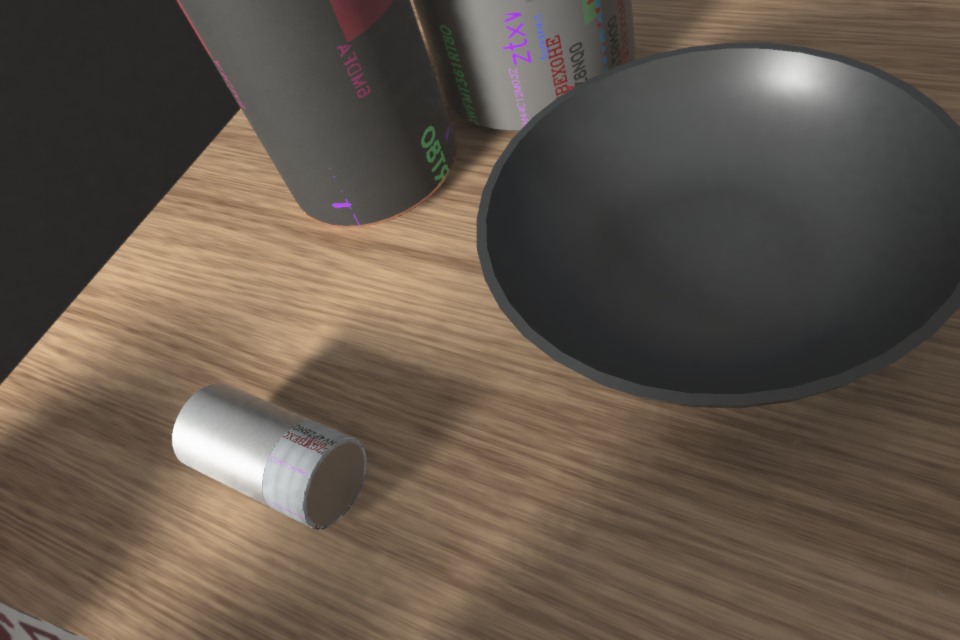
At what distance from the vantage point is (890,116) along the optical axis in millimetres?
225

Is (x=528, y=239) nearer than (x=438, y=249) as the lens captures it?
Yes

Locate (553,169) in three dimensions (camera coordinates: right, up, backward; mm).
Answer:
(24, 49, -254)

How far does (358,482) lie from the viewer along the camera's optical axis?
218 mm

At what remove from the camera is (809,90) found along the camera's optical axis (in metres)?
0.242

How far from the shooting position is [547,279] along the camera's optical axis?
23.5 cm

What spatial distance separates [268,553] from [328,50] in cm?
14.4

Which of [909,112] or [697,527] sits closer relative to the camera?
[697,527]

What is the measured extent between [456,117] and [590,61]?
6.3cm

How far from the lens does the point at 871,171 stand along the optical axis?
0.752 feet

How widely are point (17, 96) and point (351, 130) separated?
28.8cm

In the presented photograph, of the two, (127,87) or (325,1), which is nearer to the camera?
(325,1)

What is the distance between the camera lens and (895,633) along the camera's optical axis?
6.67 inches

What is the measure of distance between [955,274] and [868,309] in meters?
0.024

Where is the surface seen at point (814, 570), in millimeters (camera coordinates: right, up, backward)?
(78, -58, -181)

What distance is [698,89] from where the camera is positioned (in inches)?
10.09

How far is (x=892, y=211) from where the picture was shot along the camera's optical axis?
0.722ft

